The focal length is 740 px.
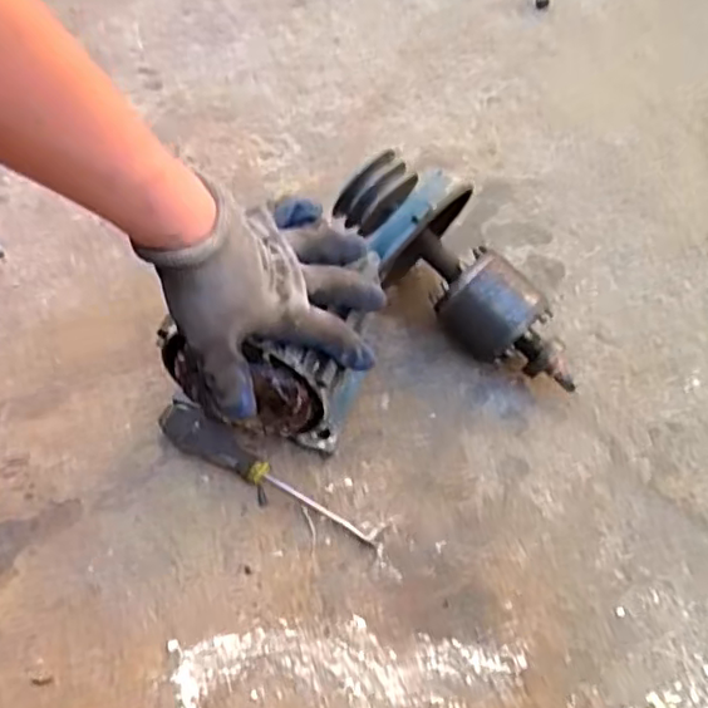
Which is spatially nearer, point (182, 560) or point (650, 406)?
point (182, 560)

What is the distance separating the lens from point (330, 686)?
0.502 m

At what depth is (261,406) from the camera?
1.882 ft

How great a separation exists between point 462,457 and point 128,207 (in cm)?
33.2

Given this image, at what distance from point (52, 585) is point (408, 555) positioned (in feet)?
0.847

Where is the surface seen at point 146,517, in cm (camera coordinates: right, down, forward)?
(-15.8, 12.5, 56.2)

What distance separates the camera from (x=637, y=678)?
498 millimetres

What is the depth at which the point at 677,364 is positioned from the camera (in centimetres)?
62.5

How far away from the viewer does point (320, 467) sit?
1.924ft

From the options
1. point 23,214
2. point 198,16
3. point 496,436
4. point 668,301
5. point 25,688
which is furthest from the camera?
point 198,16

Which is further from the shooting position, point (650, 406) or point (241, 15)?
point (241, 15)

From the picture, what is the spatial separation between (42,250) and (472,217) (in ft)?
1.349

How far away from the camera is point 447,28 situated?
88.7cm

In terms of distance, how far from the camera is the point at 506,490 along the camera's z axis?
0.570 metres

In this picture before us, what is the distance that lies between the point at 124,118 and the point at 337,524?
13.15 inches

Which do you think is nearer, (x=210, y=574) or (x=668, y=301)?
(x=210, y=574)

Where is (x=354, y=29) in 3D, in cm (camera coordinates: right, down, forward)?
(0.1, -39.5, 89.9)

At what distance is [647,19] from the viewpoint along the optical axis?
2.795 ft

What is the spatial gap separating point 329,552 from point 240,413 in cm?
14.3

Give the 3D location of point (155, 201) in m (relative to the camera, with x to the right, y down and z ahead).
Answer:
(-0.100, -0.077, 0.371)

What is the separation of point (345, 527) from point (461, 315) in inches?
7.41

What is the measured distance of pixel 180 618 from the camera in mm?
526

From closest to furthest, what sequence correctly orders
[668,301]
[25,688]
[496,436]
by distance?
[25,688], [496,436], [668,301]
